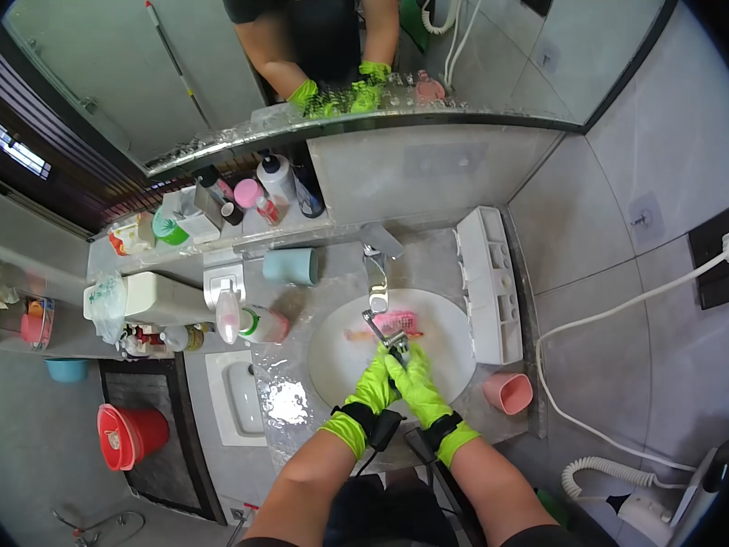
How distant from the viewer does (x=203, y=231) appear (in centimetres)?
54.0

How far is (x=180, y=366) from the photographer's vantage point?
1.239 meters

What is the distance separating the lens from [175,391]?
1.208 metres

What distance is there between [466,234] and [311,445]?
49.5 cm

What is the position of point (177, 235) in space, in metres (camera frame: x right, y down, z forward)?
(-0.420, -0.086, 0.527)

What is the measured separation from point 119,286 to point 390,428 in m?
0.735

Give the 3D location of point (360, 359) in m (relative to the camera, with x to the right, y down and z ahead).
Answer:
(-0.008, 0.219, 0.693)

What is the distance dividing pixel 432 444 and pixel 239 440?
129.0cm

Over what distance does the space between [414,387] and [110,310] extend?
31.27 inches

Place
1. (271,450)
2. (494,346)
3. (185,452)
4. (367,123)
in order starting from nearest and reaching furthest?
(367,123)
(494,346)
(271,450)
(185,452)

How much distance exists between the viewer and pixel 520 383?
48.7 cm

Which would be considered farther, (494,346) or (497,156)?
(494,346)

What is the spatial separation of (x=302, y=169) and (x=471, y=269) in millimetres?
386

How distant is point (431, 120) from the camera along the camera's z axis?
271 mm

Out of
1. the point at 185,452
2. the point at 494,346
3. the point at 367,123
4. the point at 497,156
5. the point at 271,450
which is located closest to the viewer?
the point at 367,123

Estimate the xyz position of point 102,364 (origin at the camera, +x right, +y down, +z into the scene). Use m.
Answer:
(-1.815, 0.653, 1.227)

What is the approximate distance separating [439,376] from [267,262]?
474 mm

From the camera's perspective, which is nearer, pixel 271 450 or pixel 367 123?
pixel 367 123

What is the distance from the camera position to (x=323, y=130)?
0.257 metres

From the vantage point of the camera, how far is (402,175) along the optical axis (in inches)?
16.71

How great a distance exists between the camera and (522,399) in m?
0.456

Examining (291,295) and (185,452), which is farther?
(185,452)

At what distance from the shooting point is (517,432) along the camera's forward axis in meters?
0.517
